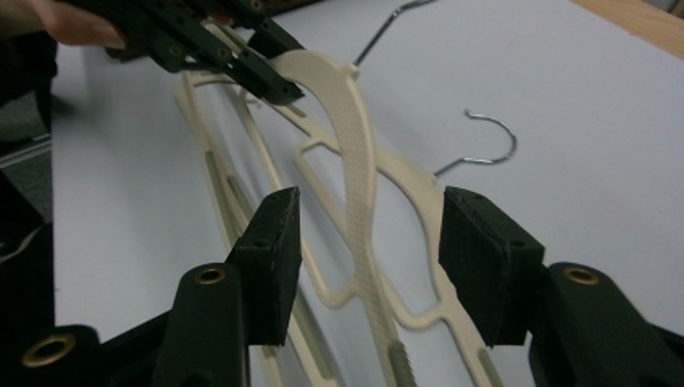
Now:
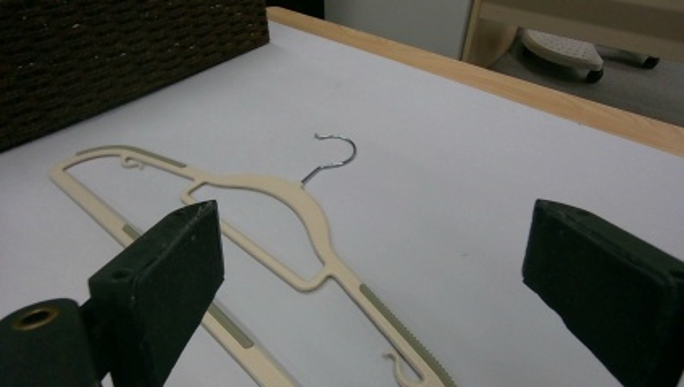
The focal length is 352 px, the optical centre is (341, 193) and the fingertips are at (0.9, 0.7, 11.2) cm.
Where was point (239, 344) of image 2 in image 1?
[319, 373]
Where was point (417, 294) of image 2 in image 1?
out of view
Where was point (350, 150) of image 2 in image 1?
[508, 145]
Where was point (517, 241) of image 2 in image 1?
out of view
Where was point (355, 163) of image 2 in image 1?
[509, 163]
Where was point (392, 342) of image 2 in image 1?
out of view
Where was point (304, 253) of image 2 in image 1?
[417, 276]
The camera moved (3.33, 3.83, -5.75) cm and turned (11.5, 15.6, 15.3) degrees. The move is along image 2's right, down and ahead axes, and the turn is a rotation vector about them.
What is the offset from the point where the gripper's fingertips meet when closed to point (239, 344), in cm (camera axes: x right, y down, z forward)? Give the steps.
Same point in image 1: (319, 373)
Lens distortion: small
Corrected for the turn = (319, 373) rotated by (-11.5, -15.6, -15.3) degrees = (279, 497)
Parallax in y = 497 − 344 = 153 px
Pixels from centre = 497 − 193 = 304 px
Depth = (focal length × move down − pixels from centre × move ahead) / parallax = (352 × 3.83 − 304 × (-5.75)) / 153 = (1348.16 − (-1748)) / 153 = 3096.16 / 153 = 20.2 cm
Right of the camera = (x − centre x) × depth / focal length = (239 − 341) × 20.2 / 352 = -5.9 cm
Down from the camera = (y − centre y) × depth / focal length = (344 − 193) × 20.2 / 352 = 8.7 cm
From the fingertips = (right, down, depth) − fingertips = (-5.9, 8.7, 20.2) − (0.9, 0.7, 11.2) = (-6.8, 8.0, 9.0) cm
Between the fingers? no
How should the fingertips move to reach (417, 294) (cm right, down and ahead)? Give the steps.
Same point in image 1: out of view, so can't triangulate
Estimated depth ≈ 23.0 cm
Right of the camera = (x − centre x) × depth / focal length = (417 − 341) × 23.0 / 352 = 5.0 cm
Down from the camera = (y − centre y) × depth / focal length = (294 − 193) × 23.0 / 352 = 6.6 cm
From the fingertips = (right, down, depth) − fingertips = (5.0, 6.6, 23.0) − (0.9, 0.7, 11.2) = (4.1, 5.9, 11.8) cm
Between the fingers? no
